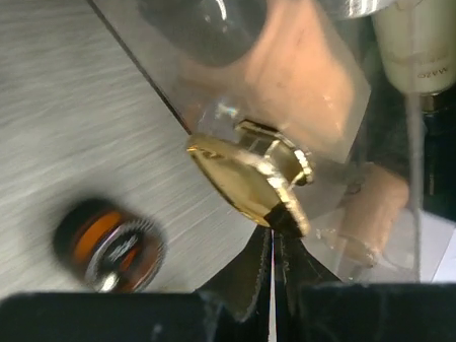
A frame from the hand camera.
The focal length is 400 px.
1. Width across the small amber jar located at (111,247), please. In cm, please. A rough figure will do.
5 cm
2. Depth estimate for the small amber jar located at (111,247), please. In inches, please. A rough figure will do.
7 in
